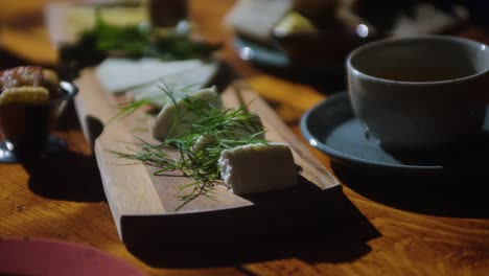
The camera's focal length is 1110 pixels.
Query: Which is further off, the dark plate seen at x=278, y=58 or the white cheese cube seen at x=258, y=167?
Result: Probably the dark plate.
Query: Estimate the camera's range to the point at x=375, y=188.
Result: It's about 26.5 inches away.
Query: what is distance of the fresh dill sprig to the camera
Result: The camera is 26.3 inches from the fresh dill sprig.
Query: For my depth test, please say which of the soft white cheese piece seen at x=137, y=71 and the point at x=274, y=174 is the farther object.
Result: That's the soft white cheese piece seen at x=137, y=71.
Query: Give the depth of the point at x=365, y=36 relative to the camera.
Result: The point at x=365, y=36 sits about 33.2 inches away.
Query: At what distance from the camera does the point at x=68, y=187 appear?
Result: Looks like 27.3 inches.
